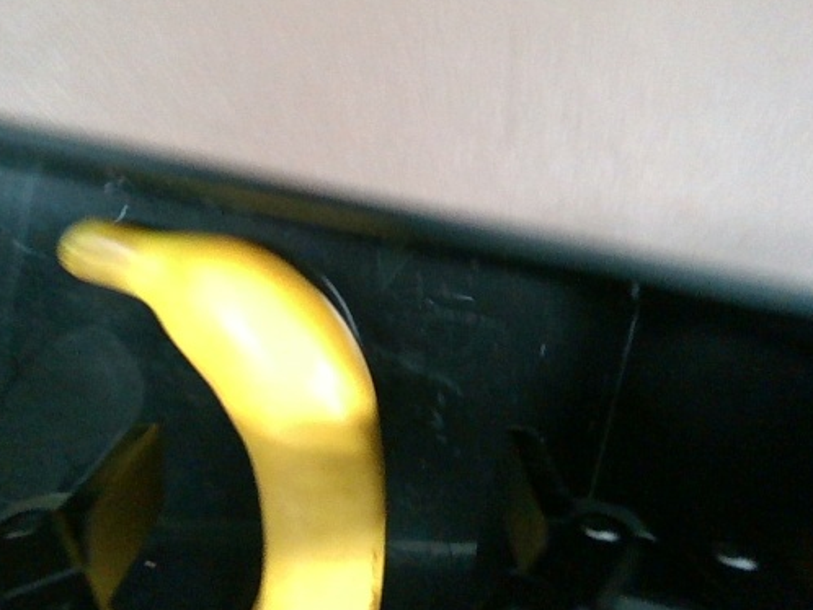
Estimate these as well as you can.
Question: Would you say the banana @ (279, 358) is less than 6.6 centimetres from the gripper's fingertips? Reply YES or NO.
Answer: YES

